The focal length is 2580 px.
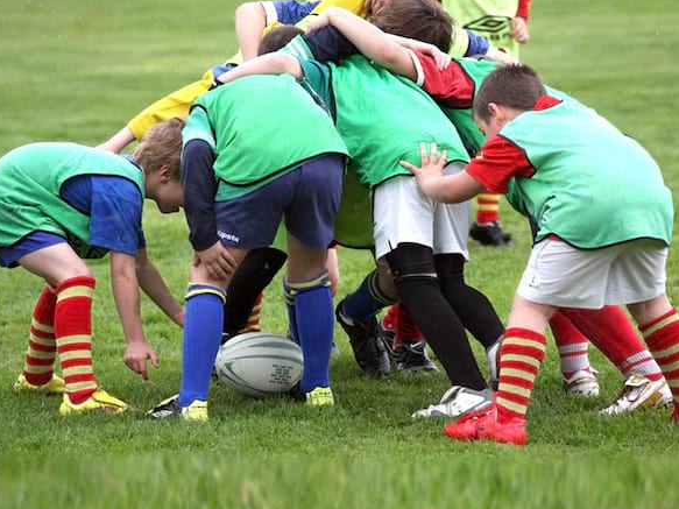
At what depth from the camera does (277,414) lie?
35.2 feet

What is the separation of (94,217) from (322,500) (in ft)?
13.3

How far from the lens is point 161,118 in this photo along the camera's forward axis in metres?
12.4

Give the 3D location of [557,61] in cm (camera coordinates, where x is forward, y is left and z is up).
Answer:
(4065, -343, 304)

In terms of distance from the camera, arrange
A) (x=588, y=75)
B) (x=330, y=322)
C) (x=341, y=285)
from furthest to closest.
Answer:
(x=588, y=75)
(x=341, y=285)
(x=330, y=322)

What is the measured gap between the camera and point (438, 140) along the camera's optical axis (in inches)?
427

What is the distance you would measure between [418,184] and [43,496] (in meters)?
3.84

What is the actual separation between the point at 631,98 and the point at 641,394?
73.5 ft

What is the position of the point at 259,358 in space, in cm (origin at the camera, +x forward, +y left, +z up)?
(1134, 35, -46)

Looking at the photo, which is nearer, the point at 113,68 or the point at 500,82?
the point at 500,82

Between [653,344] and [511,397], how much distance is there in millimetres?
697

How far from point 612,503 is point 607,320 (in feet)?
14.1

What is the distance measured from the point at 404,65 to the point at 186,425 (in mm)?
1994

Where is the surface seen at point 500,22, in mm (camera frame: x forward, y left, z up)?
(21140, -1316, 1897)

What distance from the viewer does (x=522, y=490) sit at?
22.9ft

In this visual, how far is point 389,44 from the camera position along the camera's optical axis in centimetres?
1092

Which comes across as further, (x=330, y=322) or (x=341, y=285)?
(x=341, y=285)

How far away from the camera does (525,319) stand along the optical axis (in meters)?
9.56

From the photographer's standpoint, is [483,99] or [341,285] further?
[341,285]

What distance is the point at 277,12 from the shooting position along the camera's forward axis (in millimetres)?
13433

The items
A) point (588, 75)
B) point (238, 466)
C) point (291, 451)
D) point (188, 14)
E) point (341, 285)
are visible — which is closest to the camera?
point (238, 466)

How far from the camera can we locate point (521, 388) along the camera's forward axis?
9529mm

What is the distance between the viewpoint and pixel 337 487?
706 cm
